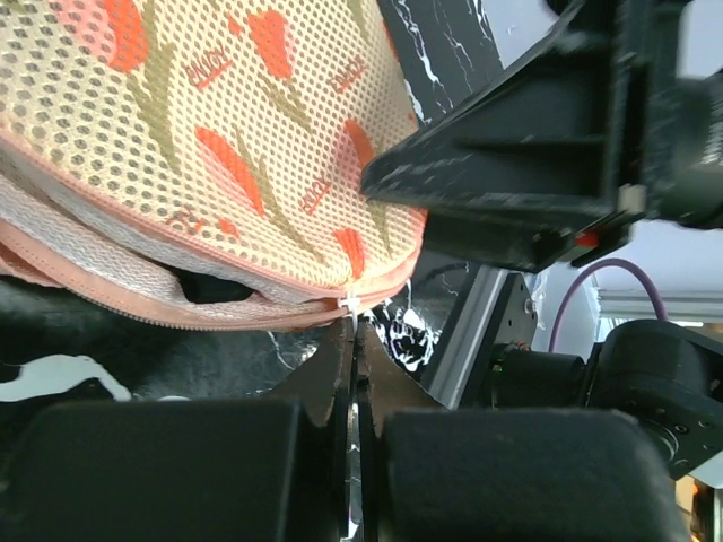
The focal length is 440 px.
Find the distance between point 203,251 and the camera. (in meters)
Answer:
Somewhere near 0.119 meters.
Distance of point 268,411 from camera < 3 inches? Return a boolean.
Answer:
true
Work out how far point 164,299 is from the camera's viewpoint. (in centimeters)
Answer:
13.2 centimeters.
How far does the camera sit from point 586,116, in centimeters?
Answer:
14.8 centimeters.
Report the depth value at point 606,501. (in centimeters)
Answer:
Point 606,501 sits about 3.0 centimeters away.
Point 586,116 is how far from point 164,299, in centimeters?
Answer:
15.0 centimeters
